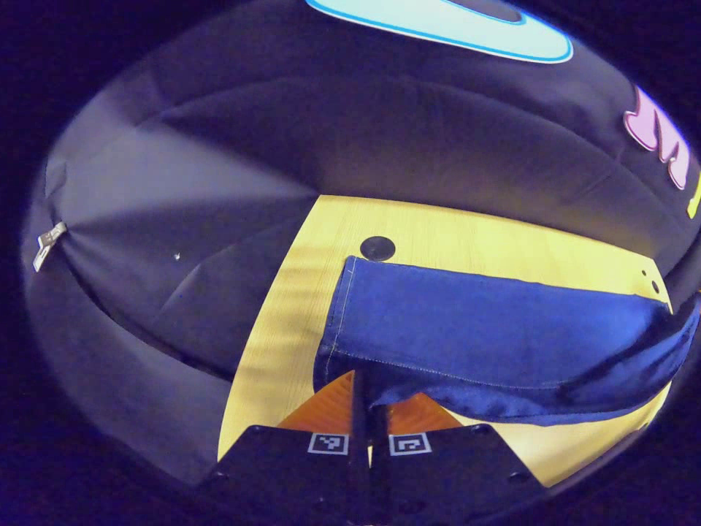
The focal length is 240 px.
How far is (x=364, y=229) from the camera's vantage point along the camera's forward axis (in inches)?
20.09

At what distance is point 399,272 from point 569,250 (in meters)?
0.49

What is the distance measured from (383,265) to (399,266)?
2.9 cm

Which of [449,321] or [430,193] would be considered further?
[430,193]

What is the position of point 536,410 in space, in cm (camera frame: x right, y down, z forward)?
(28.0, 25.9, 20.0)

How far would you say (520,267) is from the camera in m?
0.40

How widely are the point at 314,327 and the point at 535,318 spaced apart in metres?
0.40

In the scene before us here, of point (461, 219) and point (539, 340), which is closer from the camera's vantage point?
point (539, 340)

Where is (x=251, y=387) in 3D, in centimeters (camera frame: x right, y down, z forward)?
(-16.0, 21.9, 29.5)

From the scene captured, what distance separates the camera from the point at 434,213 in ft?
1.74

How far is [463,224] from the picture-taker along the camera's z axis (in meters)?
0.50

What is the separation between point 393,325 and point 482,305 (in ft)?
0.54

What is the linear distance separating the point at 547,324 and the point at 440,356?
233 mm

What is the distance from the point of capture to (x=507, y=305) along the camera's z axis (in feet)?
1.15

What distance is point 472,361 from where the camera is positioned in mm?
294

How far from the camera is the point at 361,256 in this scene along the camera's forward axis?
1.506 ft

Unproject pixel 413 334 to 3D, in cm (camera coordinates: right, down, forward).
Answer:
(9.7, 12.8, 33.9)

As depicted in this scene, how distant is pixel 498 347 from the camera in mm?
301

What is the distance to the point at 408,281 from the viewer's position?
406mm

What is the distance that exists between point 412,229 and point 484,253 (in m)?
0.17
